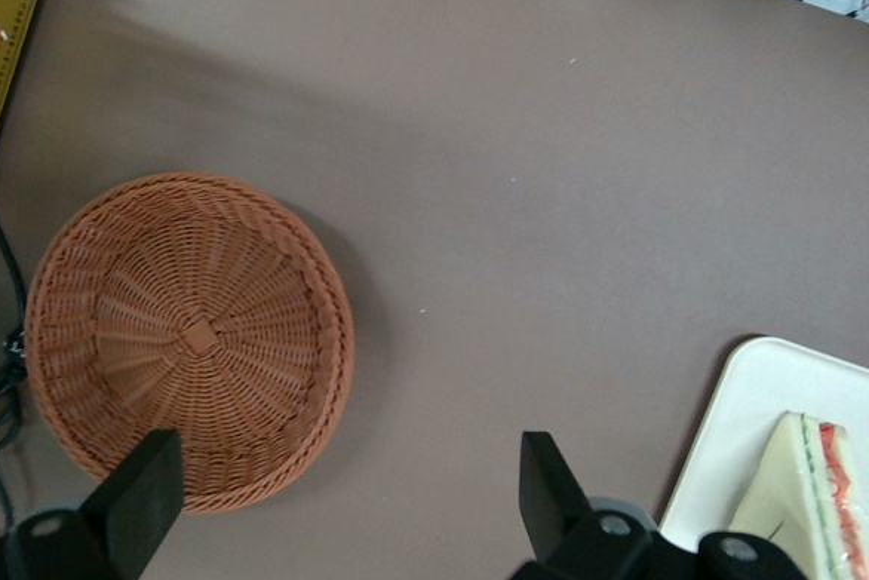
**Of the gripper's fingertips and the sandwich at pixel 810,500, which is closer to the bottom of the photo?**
the sandwich at pixel 810,500

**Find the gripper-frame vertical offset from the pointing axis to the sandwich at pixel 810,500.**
down: 7.1 in

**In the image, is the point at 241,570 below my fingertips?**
yes

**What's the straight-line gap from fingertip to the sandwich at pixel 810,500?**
roughly 17.7 in

